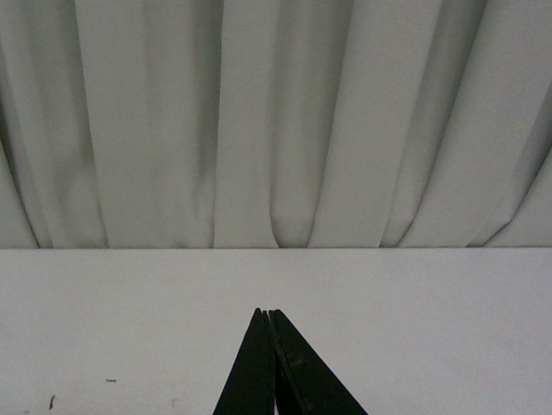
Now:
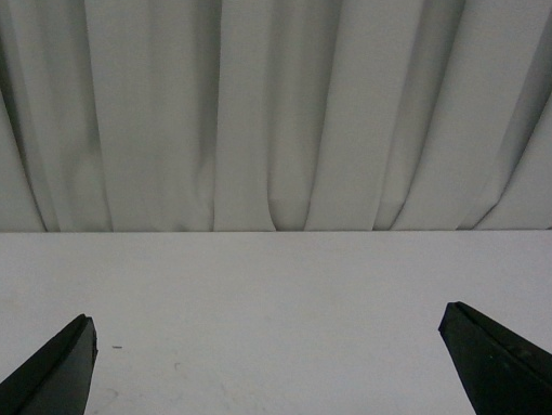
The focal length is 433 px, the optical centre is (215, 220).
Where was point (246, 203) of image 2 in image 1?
[247, 219]
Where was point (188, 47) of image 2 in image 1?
[187, 58]
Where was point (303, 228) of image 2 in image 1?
[307, 245]
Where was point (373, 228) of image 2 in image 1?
[380, 245]
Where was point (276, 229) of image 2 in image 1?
[279, 246]
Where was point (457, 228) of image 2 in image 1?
[467, 245]
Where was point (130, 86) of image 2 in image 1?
[125, 99]
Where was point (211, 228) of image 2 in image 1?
[211, 245]
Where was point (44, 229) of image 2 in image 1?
[37, 245]
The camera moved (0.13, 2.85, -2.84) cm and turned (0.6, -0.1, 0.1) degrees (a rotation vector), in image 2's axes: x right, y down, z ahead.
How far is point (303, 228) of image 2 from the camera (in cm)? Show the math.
Match in image 1: (307, 245)
Lens distortion: small
Corrected for the turn = (307, 245) rotated by (-0.6, 0.1, -0.1) degrees = (308, 249)
Parallax in y = 249 - 228 = 21 px
Pixels from centre = 249 - 220 = 29 px
Depth = (focal length * move down - pixels from centre * move ahead) / parallax = (433 * 2.85 - 29 * (-2.84)) / 21 = (1234.05 - (-82.36)) / 21 = 1316.41 / 21 = 62.7 cm
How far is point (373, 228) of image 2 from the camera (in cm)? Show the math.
Match in image 1: (380, 245)
Lens distortion: small
Corrected for the turn = (380, 245) rotated by (-0.6, 0.1, -0.1) degrees = (381, 249)
Parallax in y = 249 - 228 = 21 px
Pixels from centre = 249 - 220 = 29 px
Depth = (focal length * move down - pixels from centre * move ahead) / parallax = (433 * 2.85 - 29 * (-2.84)) / 21 = (1234.05 - (-82.36)) / 21 = 1316.41 / 21 = 62.7 cm
